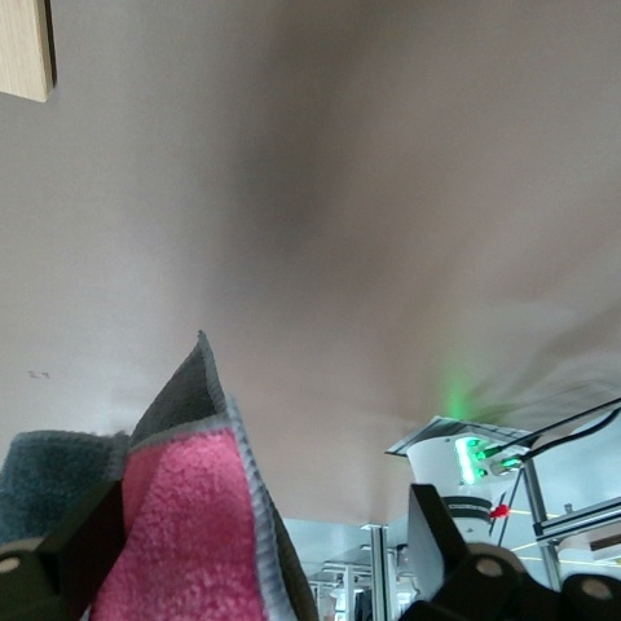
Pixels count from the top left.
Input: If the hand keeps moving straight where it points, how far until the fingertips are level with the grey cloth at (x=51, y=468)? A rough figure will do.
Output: 0.01 m
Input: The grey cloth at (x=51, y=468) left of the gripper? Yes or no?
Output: Yes
